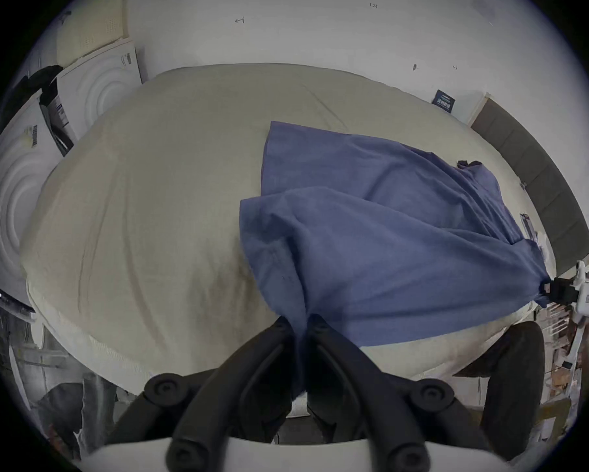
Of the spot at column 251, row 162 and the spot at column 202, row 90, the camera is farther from the spot at column 202, row 90.
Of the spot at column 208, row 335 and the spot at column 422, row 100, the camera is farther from the spot at column 422, row 100.
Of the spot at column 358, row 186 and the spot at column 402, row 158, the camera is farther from the spot at column 402, row 158.
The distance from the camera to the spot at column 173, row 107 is 12.2 in.
